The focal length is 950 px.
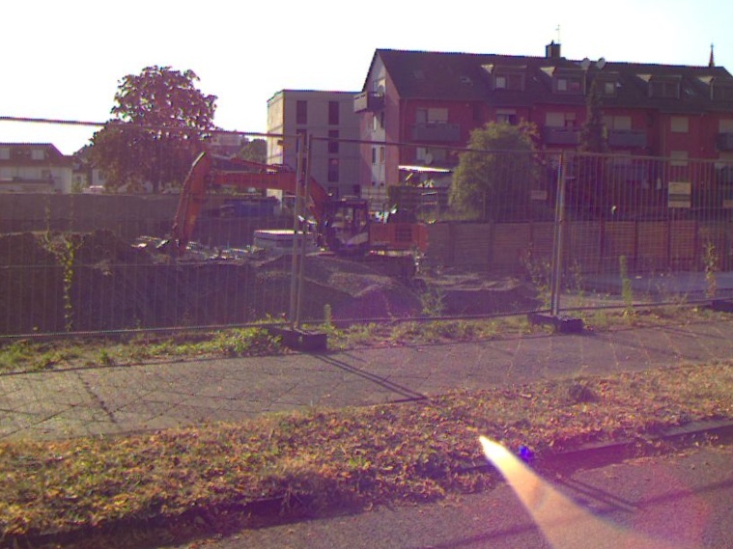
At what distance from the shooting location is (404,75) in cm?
7463

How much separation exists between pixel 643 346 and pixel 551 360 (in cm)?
138

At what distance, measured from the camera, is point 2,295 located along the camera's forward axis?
1675 centimetres

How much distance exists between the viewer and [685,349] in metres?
9.11

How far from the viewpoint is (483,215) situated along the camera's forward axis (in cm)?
5555

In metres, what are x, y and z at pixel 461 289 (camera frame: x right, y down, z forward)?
(3.65, 0.53, 37.56)

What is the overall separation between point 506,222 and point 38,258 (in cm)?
4162

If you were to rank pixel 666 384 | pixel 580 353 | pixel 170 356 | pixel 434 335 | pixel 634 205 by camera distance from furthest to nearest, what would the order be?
pixel 634 205 > pixel 434 335 > pixel 580 353 > pixel 170 356 > pixel 666 384

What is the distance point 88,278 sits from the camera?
18260mm

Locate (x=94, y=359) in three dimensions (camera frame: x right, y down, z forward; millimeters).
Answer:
(-2287, 678, 7931)

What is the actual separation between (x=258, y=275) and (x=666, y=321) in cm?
1391

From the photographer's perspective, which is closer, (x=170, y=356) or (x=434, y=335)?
(x=170, y=356)

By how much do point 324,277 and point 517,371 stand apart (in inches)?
635

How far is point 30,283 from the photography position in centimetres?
1715

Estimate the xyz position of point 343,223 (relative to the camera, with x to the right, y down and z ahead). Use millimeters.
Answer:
(-974, -2011, 38618)

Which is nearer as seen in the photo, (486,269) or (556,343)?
(556,343)

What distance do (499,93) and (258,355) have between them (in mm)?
69615

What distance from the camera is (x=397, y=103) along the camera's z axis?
74.2 m

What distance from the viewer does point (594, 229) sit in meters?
60.6

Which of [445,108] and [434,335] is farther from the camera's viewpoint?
[445,108]

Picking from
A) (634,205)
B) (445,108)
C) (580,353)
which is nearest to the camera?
(580,353)

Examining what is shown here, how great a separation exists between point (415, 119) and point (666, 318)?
62961 millimetres

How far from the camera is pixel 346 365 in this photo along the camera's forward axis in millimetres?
8007
